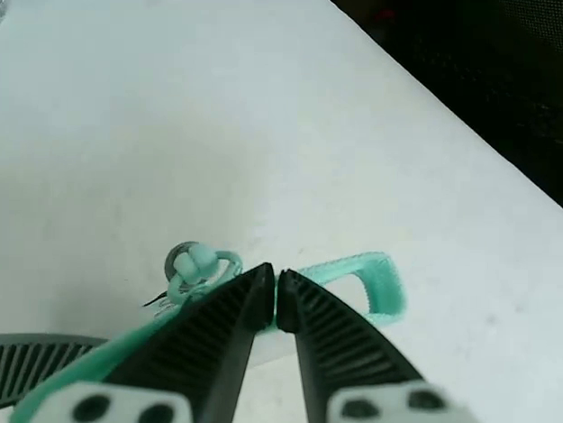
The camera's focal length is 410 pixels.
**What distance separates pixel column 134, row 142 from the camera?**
342 millimetres

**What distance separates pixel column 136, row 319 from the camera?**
307 millimetres

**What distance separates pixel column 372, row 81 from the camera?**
401 millimetres

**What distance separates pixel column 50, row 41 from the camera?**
352 millimetres

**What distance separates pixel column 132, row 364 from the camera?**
90 millimetres

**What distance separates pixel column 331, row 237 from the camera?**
351 millimetres

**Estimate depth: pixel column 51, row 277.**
303 millimetres

